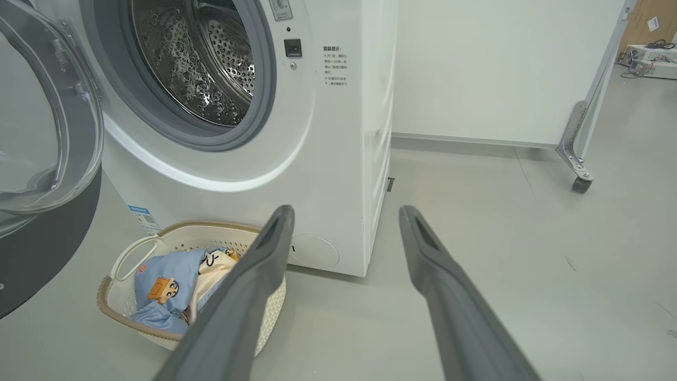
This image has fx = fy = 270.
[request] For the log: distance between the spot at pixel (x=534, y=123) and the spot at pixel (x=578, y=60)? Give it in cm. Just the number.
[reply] 20.1
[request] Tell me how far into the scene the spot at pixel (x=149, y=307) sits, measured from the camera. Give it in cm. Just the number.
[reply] 43.5
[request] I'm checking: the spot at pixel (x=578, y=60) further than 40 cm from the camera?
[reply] yes
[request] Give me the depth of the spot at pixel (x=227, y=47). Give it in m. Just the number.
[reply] 0.706
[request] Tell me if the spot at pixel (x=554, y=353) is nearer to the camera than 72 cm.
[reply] yes
